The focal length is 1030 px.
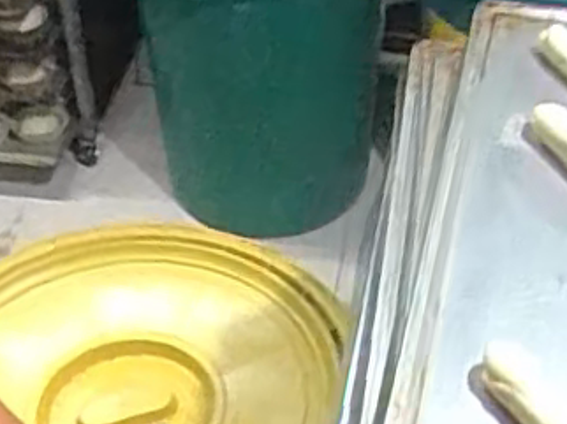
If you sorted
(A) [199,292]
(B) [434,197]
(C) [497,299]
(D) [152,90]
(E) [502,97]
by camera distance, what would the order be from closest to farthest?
1. (C) [497,299]
2. (B) [434,197]
3. (E) [502,97]
4. (A) [199,292]
5. (D) [152,90]

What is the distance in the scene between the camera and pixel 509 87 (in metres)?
0.654

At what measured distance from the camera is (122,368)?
0.981 meters

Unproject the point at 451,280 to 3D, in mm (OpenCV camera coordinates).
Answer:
(86, 35, 523)

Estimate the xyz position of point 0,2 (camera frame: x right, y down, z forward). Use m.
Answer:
(-0.470, -0.347, 1.757)

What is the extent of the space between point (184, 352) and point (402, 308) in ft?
1.613

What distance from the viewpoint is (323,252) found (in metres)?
1.883

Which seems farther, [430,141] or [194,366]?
[194,366]

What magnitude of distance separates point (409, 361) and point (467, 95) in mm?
222

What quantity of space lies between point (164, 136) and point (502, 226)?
140.2 centimetres

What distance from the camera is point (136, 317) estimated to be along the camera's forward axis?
1021 millimetres

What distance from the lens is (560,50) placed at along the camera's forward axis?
2.184 feet

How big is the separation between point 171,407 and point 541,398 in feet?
1.652

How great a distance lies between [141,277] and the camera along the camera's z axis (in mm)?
1052

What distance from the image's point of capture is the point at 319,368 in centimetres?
92.5

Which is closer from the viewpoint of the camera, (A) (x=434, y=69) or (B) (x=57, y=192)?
(A) (x=434, y=69)

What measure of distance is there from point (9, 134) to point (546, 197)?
1469 mm

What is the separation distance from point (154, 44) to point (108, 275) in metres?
0.740

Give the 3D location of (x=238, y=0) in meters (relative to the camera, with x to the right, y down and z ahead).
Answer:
(-0.065, -0.306, 1.529)

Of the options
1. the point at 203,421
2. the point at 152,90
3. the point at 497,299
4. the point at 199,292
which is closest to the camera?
the point at 497,299

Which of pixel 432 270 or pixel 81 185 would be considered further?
pixel 81 185

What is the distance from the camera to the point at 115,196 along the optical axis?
1946 millimetres

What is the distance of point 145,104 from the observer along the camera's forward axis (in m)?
1.856
